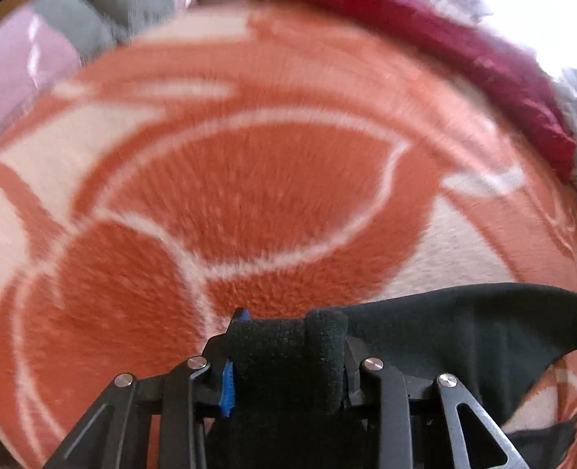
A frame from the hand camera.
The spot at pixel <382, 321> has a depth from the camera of 159 mm.
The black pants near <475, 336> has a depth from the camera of 174 mm.
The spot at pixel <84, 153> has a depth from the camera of 195 mm.
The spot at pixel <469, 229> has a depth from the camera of 240 mm.
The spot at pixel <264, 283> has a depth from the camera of 176 mm.
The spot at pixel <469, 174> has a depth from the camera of 283 mm.
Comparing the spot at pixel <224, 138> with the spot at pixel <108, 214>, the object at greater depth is the spot at pixel <224, 138>.
